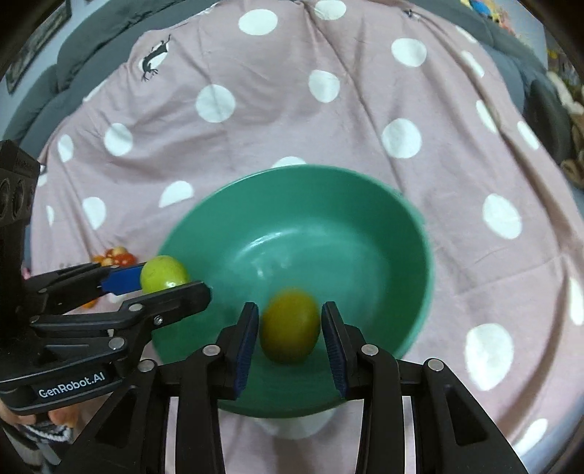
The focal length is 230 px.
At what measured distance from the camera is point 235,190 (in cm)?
21.5

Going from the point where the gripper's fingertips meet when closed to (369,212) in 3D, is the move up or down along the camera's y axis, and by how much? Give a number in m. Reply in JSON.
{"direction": "up", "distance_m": 0.071}

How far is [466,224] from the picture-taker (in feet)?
0.723

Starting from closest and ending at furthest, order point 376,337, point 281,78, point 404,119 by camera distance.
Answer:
point 376,337 → point 404,119 → point 281,78

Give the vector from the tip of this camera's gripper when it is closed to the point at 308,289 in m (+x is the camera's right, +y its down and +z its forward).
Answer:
(0.016, 0.001, 0.080)

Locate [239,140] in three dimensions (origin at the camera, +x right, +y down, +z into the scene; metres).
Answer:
(-0.090, -0.191, 0.352)

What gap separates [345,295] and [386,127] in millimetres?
279

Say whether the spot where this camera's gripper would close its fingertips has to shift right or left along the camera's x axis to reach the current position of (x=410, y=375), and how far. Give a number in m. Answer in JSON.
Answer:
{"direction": "right", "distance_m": 0.044}

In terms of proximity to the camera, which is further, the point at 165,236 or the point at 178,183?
the point at 178,183

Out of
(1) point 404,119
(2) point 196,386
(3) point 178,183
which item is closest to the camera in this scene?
(2) point 196,386

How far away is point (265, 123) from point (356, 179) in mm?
248

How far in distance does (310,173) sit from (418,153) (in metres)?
0.199

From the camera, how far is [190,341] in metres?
0.146

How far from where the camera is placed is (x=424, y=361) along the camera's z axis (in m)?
0.144

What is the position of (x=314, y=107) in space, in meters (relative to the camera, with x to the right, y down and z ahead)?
(0.043, -0.258, 0.345)

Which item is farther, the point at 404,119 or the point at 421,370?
the point at 404,119

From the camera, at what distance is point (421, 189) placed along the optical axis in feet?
0.894

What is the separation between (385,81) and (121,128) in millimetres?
477

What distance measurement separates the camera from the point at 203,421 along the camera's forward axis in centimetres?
4.5

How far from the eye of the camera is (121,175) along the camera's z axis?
33.7 cm

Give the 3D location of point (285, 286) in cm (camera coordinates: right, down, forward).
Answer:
(-0.5, 3.5, 21.7)

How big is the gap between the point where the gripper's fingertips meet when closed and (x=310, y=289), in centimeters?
8.2

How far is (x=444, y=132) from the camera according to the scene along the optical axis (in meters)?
0.251

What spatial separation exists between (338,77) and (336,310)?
413mm

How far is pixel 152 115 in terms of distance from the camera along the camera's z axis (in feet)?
0.933

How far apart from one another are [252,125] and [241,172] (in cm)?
8.8

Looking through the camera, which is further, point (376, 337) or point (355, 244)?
point (355, 244)
